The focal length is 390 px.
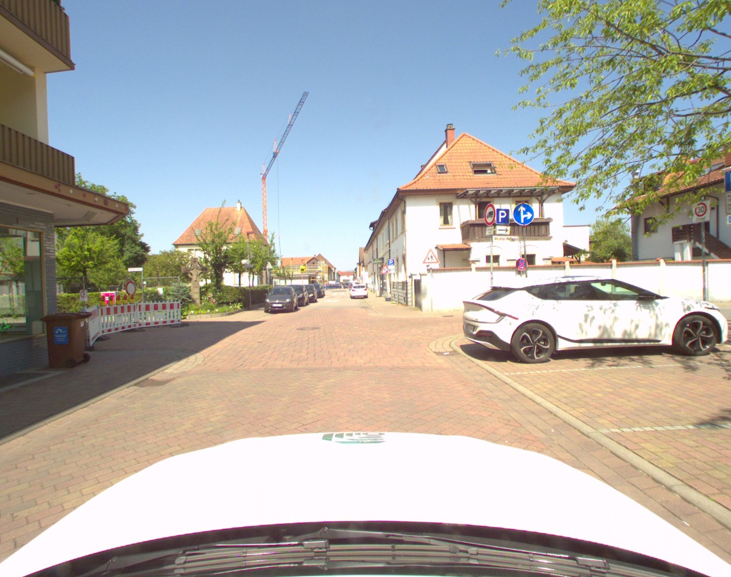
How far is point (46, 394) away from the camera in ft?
18.1

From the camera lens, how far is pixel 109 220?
882 centimetres

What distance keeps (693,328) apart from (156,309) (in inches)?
639

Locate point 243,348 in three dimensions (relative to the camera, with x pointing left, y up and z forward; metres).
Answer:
(3.06, -1.47, 9.53)

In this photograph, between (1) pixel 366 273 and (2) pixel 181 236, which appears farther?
(1) pixel 366 273

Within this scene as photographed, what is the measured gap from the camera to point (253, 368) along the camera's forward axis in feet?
23.3

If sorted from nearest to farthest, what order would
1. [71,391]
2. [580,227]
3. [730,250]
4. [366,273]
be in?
[71,391] < [730,250] < [580,227] < [366,273]

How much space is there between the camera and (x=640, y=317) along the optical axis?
7.26 meters

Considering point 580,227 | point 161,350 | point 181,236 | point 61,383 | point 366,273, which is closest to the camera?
point 61,383

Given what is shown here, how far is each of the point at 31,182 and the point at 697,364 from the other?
35.5ft

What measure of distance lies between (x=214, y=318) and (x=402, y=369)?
1419 cm

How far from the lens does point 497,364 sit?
709 cm

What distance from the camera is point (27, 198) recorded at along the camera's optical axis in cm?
660

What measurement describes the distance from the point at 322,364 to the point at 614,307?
5448 millimetres

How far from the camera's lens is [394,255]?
98.9 feet

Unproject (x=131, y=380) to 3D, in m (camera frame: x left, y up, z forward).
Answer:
(4.01, -1.56, 6.42)

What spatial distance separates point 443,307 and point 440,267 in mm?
4787

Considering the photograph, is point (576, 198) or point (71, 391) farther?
point (576, 198)

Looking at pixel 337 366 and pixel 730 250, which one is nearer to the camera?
pixel 337 366

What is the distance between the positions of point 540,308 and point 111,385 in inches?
294

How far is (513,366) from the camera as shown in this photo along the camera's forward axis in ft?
22.8

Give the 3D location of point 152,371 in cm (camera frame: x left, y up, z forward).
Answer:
(400, -154, 706)

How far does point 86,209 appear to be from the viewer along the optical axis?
7.47 metres
